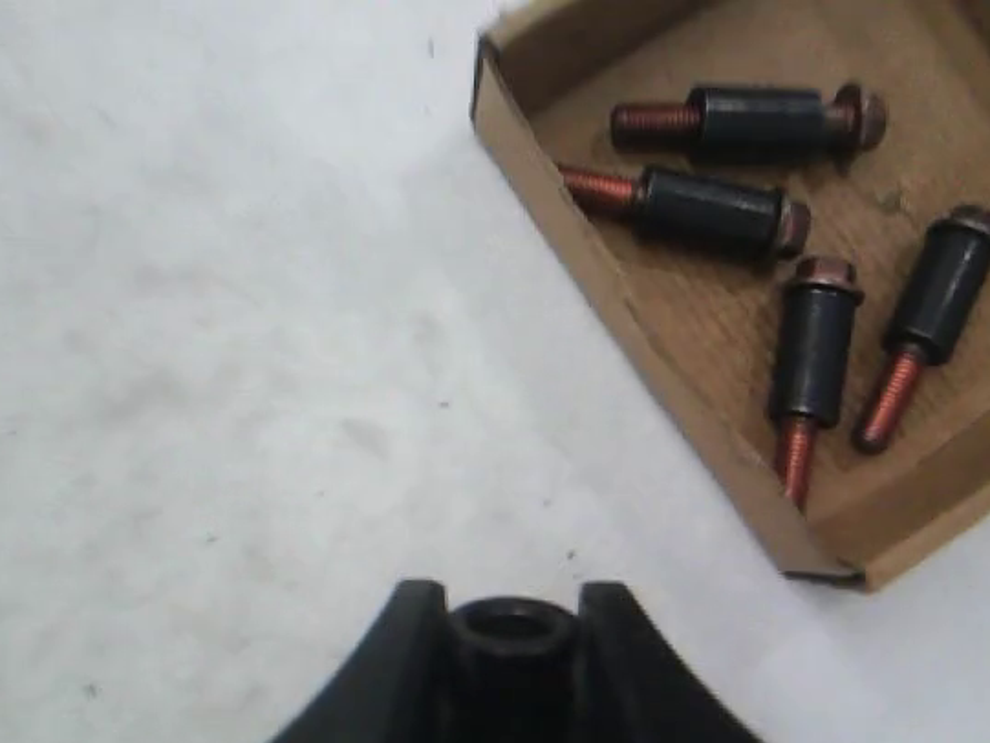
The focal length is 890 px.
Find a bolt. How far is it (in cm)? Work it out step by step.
Position in the image: (963, 247)
Opposite edges: (858, 448), (984, 209)
Size in the image = sqrt((984 - 858)^2 + (448 - 209)^2) = 270 px
Physical size ≈ 7.3 cm
Depth = focal length * physical size / size in the image = 890 * 7.3 / 270 = 24.1 cm
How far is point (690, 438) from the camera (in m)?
0.236
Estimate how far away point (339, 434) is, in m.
0.232
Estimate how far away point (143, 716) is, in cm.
21.6
